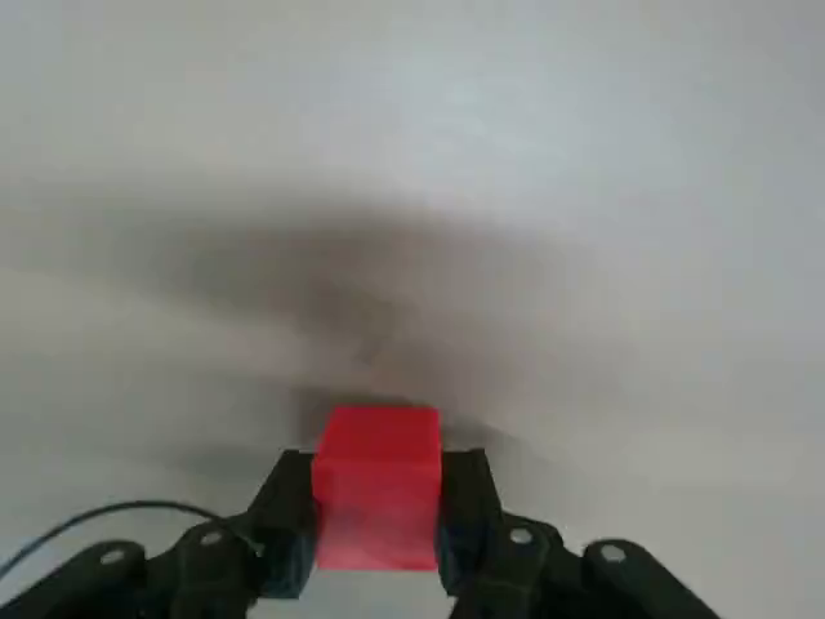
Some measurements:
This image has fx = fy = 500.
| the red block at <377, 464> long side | 4.6 cm |
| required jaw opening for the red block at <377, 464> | 3.1 cm |
